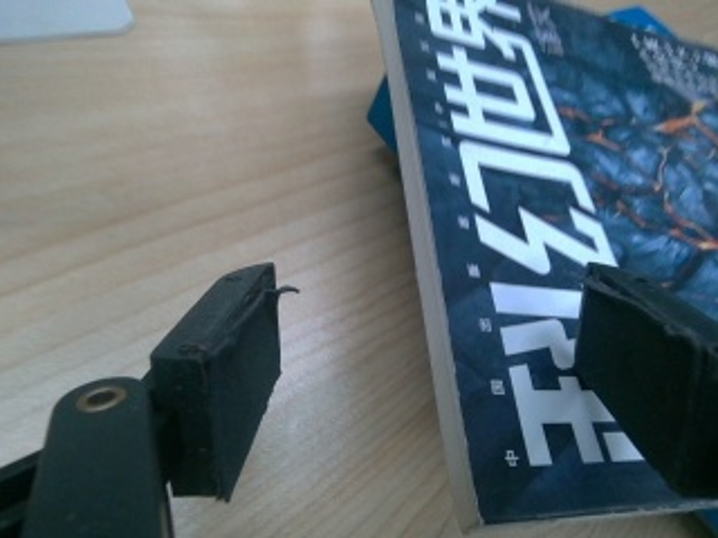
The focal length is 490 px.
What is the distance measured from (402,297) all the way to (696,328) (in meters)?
0.105

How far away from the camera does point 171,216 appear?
0.160 meters

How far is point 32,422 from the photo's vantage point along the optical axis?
0.122 metres

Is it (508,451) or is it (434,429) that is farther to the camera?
(434,429)

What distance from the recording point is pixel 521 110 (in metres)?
0.149

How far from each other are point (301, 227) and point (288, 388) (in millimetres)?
57

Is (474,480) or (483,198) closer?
(474,480)

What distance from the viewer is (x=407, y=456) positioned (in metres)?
0.140

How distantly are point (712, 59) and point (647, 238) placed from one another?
138 millimetres

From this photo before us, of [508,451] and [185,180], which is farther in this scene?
[185,180]

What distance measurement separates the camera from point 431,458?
14.2cm

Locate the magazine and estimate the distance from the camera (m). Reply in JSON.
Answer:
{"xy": [622, 169], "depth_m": 0.148}

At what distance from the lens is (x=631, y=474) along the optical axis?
9.2 cm

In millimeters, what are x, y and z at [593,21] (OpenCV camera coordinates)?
(97, -103, 196)

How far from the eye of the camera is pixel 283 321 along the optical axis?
5.96 inches

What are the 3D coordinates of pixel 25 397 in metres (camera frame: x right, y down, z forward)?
(-0.083, 0.032, 0.124)

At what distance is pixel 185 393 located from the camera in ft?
0.218

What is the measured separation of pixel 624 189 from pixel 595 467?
8.9 cm
